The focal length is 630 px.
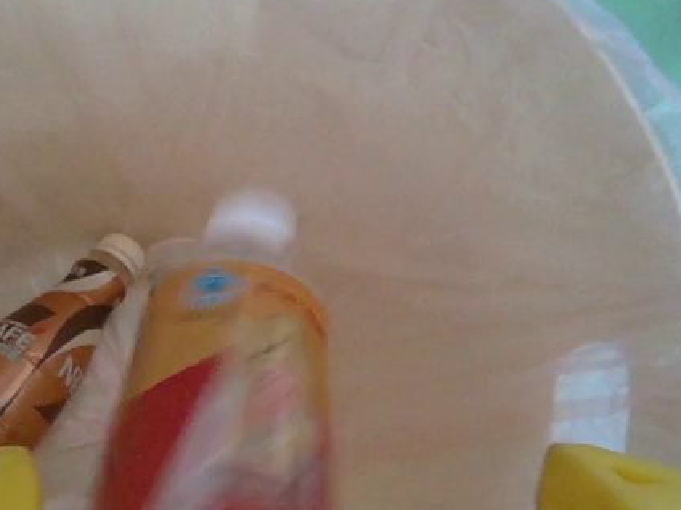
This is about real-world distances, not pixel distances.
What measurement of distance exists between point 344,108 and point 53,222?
17.5 centimetres

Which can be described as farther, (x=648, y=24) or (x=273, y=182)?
(x=648, y=24)

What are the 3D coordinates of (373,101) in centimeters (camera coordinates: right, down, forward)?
(1.3, -6.3, 26.0)

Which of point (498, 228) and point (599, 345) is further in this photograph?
point (498, 228)

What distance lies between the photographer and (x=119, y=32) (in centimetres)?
24.1

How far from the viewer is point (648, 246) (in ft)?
0.629

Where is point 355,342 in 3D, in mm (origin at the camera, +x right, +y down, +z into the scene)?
(7, 44, 319)

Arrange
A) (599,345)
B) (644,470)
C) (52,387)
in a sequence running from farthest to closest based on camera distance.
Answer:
(52,387) → (599,345) → (644,470)

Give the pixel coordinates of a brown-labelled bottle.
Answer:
(28,366)

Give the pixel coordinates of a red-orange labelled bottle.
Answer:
[220,422]

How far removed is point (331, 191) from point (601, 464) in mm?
226

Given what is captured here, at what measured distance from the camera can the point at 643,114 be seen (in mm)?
193

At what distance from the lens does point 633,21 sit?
0.437 meters

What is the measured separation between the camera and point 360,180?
28.7 centimetres

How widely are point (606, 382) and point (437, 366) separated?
84 millimetres

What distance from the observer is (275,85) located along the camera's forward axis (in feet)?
0.897

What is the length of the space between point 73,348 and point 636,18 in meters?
0.411

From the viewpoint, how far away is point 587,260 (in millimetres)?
210

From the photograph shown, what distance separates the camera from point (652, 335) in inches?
7.26
